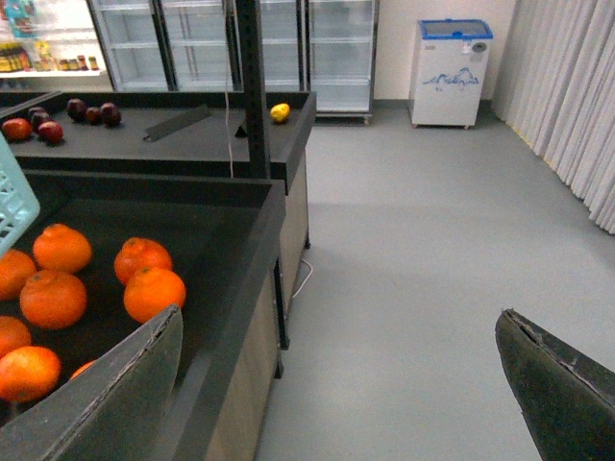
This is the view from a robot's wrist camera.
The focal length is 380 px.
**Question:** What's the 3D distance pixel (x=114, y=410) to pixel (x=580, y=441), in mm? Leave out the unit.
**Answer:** 89

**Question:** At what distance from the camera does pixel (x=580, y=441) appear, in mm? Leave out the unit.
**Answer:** 73

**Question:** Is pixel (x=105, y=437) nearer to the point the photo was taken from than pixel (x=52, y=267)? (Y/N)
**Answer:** Y

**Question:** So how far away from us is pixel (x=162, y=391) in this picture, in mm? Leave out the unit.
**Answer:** 88

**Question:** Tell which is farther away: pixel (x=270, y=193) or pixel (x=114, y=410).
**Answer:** pixel (x=270, y=193)

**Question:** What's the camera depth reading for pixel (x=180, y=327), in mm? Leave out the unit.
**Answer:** 99

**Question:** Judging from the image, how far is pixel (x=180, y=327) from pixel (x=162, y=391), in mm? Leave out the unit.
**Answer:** 16

